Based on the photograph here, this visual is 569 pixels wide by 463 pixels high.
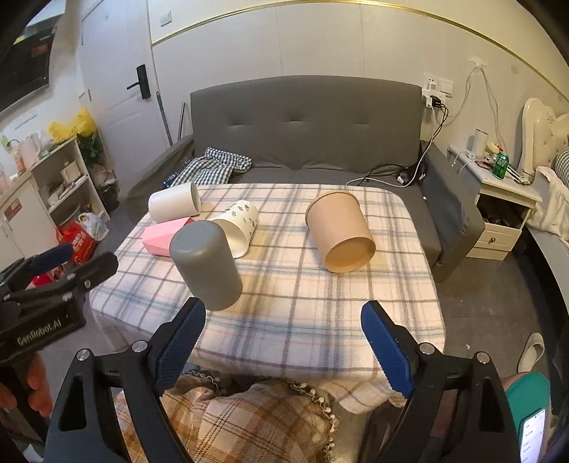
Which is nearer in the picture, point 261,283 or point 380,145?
point 261,283

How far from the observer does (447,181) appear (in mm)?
627

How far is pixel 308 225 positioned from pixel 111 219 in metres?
1.916

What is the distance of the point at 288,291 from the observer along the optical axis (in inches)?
11.37

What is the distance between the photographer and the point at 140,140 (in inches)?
51.79

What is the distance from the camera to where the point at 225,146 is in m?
1.069

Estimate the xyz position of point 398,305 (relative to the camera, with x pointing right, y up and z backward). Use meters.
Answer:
(0.148, -0.095, -0.252)

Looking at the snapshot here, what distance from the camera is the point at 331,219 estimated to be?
0.283 m

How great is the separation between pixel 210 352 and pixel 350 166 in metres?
0.951

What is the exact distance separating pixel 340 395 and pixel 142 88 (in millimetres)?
1741

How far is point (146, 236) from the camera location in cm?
33.1

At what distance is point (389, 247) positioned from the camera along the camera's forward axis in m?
0.334

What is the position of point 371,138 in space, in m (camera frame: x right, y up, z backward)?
(0.383, 0.414, -0.878)

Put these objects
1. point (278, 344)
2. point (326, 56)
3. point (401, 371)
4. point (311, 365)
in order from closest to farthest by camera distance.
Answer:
point (401, 371)
point (311, 365)
point (278, 344)
point (326, 56)

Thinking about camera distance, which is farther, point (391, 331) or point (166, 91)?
point (166, 91)

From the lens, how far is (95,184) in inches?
57.35

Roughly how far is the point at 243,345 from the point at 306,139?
3.042ft
